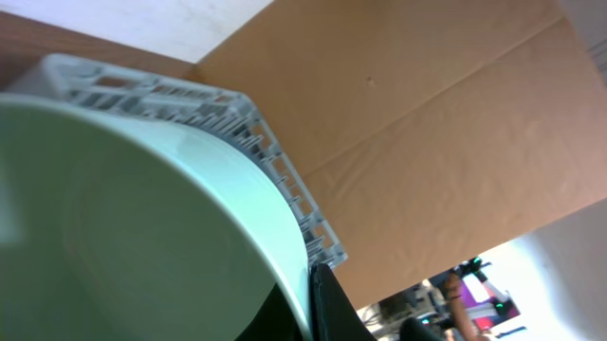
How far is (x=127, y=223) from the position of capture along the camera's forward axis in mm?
116

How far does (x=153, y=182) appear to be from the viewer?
0.354ft

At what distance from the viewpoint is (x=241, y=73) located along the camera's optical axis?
0.807 m

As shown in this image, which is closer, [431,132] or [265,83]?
[431,132]

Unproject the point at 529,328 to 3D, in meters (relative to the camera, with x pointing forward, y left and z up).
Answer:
(2.554, -1.872, -1.317)

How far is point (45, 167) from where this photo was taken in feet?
0.334

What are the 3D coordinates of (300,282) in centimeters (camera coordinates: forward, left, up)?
(7.4, 0.1, -2.7)

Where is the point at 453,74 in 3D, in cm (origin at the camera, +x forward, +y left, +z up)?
(71.8, -34.5, 22.7)

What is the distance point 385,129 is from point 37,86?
0.660 m

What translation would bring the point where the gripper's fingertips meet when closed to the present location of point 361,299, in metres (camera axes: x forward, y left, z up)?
(0.774, -0.158, -0.330)

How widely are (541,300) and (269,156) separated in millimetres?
3632

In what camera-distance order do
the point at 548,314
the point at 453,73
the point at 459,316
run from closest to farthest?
the point at 453,73 → the point at 459,316 → the point at 548,314

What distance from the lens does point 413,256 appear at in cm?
81.6

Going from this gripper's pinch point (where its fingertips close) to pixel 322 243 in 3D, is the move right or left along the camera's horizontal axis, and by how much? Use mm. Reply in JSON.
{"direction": "right", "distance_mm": 42}

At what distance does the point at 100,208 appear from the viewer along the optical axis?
115mm

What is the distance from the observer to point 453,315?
2.099 metres

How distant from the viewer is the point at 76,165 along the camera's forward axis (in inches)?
4.11

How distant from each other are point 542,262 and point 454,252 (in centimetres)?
300.7

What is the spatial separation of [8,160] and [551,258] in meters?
3.886

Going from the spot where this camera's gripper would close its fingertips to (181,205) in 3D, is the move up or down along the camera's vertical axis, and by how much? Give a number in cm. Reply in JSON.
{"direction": "up", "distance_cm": 2.2}

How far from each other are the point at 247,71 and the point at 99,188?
0.745 metres

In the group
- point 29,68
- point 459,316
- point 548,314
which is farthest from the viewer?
point 548,314

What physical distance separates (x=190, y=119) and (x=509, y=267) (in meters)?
3.530

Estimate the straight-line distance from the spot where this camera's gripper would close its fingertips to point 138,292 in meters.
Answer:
0.075

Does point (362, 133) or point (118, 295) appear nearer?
point (118, 295)

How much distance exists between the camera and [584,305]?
299.6 cm

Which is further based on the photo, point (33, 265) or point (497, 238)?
point (497, 238)
